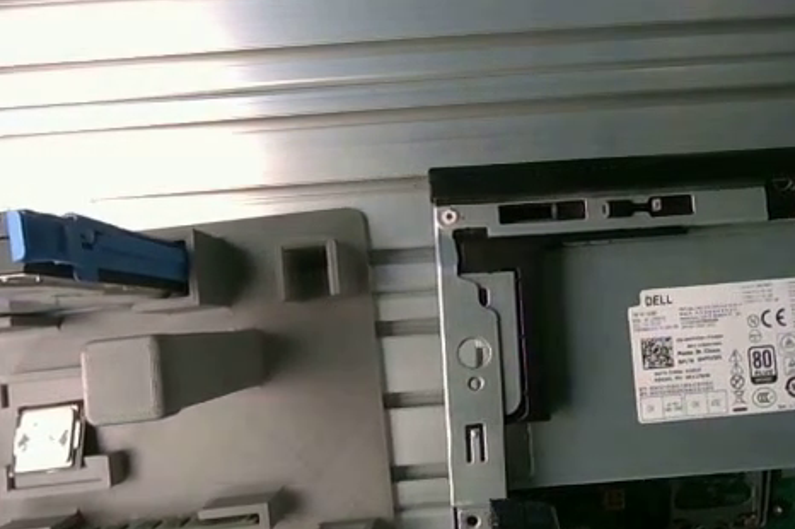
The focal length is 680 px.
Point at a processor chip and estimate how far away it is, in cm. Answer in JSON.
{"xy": [46, 441], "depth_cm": 35.2}
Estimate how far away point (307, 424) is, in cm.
36.4
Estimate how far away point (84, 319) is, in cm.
36.3
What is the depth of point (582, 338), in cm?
21.6
